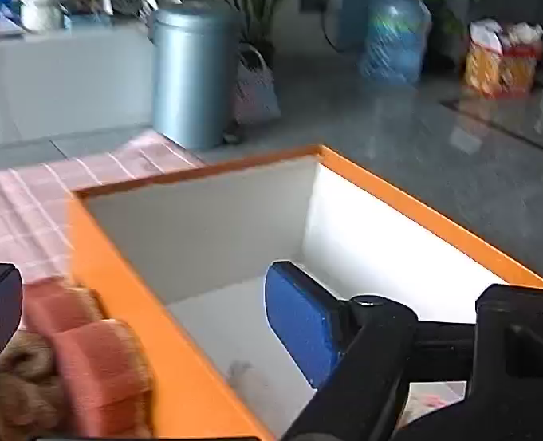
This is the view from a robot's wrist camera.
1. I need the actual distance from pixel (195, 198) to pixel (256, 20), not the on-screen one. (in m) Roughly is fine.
1.67 m
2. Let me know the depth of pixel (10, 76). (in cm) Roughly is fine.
146 cm
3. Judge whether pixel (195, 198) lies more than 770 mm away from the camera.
No
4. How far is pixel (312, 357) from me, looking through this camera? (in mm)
115 mm
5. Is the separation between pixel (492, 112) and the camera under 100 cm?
No
